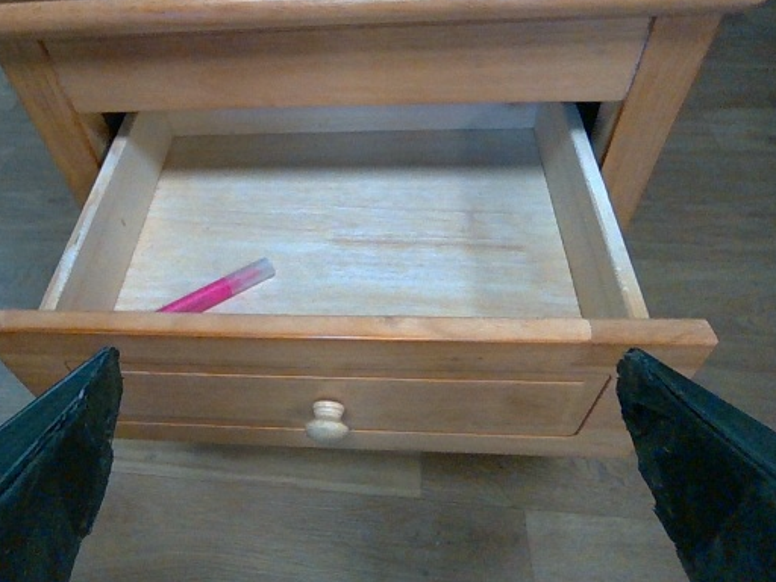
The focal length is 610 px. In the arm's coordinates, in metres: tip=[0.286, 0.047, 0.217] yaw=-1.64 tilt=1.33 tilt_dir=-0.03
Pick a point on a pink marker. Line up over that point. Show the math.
Pink marker: at (219, 288)
Going straight down, the gripper lands: below the image
Gap right in the image ≈ -0.104 m
Gap up in the image ≈ 0.223 m
Image right, in the arm's axes = (cos(yaw), sin(yaw)) = (cos(-1.64), sin(-1.64)) = (-0.069, -0.998)
Image up, in the arm's axes = (-sin(yaw), cos(yaw)) = (0.998, -0.069)
Move = gap right × image right + gap up × image up = -0.104 × (-0.069, -0.998) + 0.223 × (0.998, -0.069) = (0.230, 0.088) m
New position = tip + move = (0.286, 0.047) + (0.230, 0.088) = (0.516, 0.135) m
Length of the move = √(0.230² + 0.088²) = 0.246 m
Lined up to begin with (within 0.02 m)? 0.246 ≥ 0.02, so no
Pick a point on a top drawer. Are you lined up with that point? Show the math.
Top drawer: at (353, 344)
Going straight down, the gripper lands: below the image
Gap right in the image ≈ -0.006 m
Gap up in the image ≈ 0.113 m
Image right, in the arm's axes = (cos(yaw), sin(yaw)) = (cos(-1.64), sin(-1.64)) = (-0.069, -0.998)
Image up, in the arm's axes = (-sin(yaw), cos(yaw)) = (0.998, -0.069)
Move = gap right × image right + gap up × image up = -0.006 × (-0.069, -0.998) + 0.113 × (0.998, -0.069) = (0.113, -0.002) m
New position = tip + move = (0.286, 0.047) + (0.113, -0.002) = (0.399, 0.045) m
Length of the move = √(0.113² + (-0.002)²) = 0.113 m
Lined up (within 0.02 m)? 0.113 ≥ 0.02, so no
